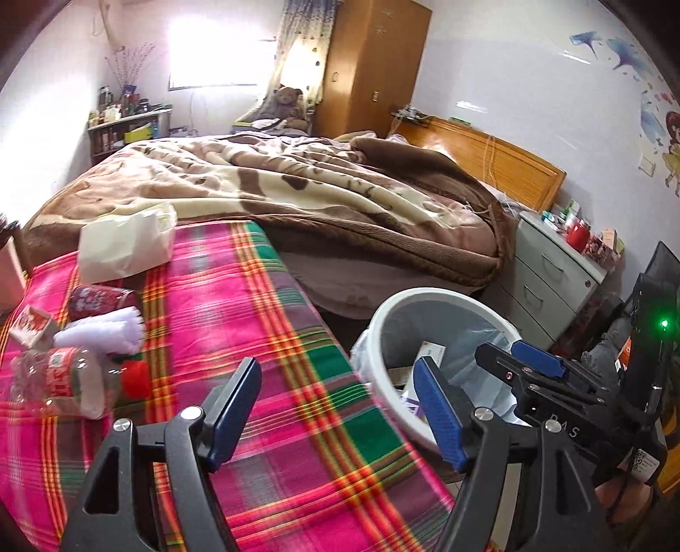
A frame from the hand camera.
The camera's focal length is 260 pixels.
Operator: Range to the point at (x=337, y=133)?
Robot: ~183.7 centimetres
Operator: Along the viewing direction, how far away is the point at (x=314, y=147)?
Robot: ~104.0 centimetres
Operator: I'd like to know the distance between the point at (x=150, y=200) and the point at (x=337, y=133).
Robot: ~176.8 centimetres
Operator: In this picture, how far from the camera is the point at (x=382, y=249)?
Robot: ~55.2 centimetres
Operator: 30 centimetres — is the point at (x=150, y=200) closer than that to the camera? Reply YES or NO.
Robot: NO
